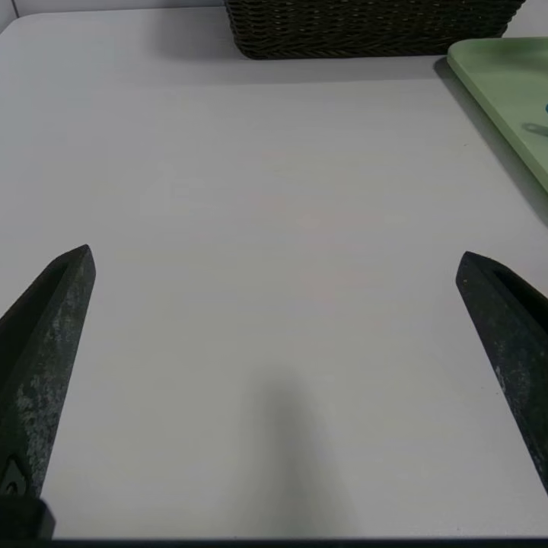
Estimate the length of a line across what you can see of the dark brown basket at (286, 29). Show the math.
True size ≈ 23.4 cm
Opposite edges: (232, 29), (504, 29)
Size in the image = 504 - 232 = 272 px
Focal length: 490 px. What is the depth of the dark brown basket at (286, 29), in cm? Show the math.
Distance = focal length × true size / size in the image = 490 × 23.4 / 272 = 42.2 cm
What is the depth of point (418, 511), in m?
0.16
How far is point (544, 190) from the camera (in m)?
0.29
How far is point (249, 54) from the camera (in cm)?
43.6
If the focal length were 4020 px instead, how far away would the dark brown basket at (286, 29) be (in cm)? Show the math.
Distance = focal length × true size / size in the image = 4020 × 23.4 / 272 = 345.8 cm
